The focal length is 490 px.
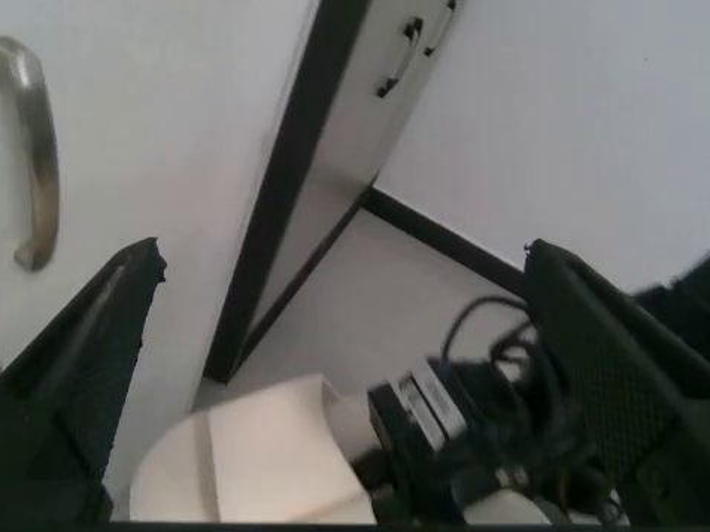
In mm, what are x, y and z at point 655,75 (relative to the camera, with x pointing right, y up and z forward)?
(526, 337, 914)

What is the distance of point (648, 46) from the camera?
2.935 feet

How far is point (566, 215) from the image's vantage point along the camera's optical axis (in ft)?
3.593

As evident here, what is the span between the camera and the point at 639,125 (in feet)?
3.161

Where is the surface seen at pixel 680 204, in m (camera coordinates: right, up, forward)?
(0.635, 0.120, 1.018)

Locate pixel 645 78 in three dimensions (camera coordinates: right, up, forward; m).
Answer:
(0.512, 0.334, 0.919)

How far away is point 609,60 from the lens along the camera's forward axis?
919 millimetres

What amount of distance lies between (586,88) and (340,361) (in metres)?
0.687

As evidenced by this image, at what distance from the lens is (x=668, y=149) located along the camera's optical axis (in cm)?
97.3

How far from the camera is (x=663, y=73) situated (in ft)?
2.986

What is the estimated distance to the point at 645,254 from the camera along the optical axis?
1093 millimetres

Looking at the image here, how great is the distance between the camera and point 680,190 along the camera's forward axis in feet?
3.294

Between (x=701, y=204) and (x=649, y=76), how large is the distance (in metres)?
0.280

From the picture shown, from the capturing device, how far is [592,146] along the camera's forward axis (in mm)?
1005
